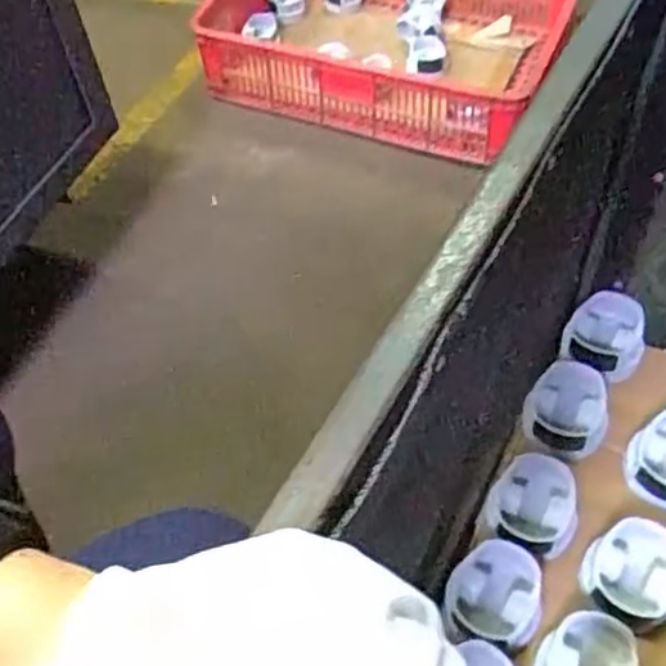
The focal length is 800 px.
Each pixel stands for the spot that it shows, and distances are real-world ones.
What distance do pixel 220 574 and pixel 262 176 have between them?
1.171 m

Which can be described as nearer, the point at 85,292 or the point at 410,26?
the point at 85,292

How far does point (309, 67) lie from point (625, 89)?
84.2 centimetres

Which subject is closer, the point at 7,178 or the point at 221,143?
the point at 7,178

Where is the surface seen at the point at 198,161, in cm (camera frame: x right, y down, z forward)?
(-22.9, -29.2, 134.9)

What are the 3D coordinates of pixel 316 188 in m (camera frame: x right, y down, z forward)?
(-0.028, -0.255, 1.400)

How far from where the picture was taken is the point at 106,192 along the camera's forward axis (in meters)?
1.300

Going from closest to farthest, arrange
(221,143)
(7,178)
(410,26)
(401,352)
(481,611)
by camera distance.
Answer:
1. (401,352)
2. (481,611)
3. (7,178)
4. (221,143)
5. (410,26)

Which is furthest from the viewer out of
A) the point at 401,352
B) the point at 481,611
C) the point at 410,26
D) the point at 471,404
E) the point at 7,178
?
the point at 410,26

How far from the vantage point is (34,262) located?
1155 mm

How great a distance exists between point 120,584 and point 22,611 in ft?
0.100

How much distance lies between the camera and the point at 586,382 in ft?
2.453

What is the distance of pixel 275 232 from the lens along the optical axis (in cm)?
138.1

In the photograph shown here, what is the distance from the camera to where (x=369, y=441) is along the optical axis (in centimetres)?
32.5

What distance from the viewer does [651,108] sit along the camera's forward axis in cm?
61.5

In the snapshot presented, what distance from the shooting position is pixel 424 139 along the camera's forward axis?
1.372 meters

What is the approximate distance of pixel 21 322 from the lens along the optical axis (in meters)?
1.153

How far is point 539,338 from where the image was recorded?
790 millimetres

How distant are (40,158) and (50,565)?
91.9cm

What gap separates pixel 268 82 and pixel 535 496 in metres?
0.962

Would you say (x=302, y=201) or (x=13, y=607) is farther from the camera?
(x=302, y=201)

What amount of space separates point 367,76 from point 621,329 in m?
0.744

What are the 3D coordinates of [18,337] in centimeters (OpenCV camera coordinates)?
(-45.6, 0.6, 116.0)
